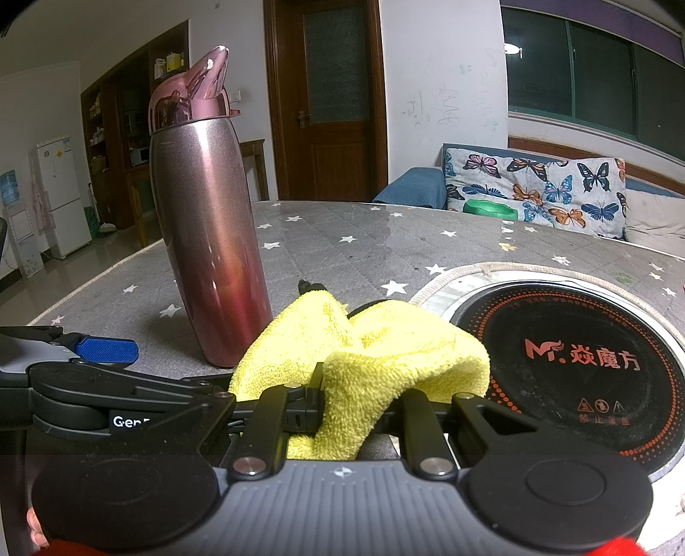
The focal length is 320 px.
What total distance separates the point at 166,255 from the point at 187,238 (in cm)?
30.5

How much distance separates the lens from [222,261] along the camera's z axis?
170mm

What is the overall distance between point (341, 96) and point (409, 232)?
2.093 meters

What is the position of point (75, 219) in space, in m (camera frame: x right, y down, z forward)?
(-3.149, -0.914, 2.677)

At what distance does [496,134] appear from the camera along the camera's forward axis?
156.8 centimetres

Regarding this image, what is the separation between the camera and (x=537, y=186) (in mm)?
1403

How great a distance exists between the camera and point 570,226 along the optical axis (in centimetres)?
128.8

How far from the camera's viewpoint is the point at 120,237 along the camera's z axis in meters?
2.896

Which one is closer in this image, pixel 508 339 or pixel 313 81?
pixel 508 339

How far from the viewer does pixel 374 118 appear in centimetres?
180.5

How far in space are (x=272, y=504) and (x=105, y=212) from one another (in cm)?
455.6

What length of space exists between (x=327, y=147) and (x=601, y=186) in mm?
1911

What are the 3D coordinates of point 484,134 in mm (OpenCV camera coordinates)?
(857, -980, 1596)

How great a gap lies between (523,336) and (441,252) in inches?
6.28

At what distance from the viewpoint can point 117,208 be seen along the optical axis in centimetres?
312.2

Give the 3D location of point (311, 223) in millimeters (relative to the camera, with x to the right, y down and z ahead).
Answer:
(-47, -111, 473)

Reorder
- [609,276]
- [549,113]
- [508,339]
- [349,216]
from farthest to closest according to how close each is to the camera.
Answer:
[549,113]
[349,216]
[609,276]
[508,339]

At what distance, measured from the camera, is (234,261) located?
0.573ft

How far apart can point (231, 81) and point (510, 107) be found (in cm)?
218.0

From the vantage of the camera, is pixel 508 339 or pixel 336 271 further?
pixel 336 271

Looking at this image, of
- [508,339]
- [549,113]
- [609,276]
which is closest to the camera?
[508,339]

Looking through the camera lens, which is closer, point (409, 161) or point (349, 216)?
point (349, 216)

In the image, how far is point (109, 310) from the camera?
0.279m
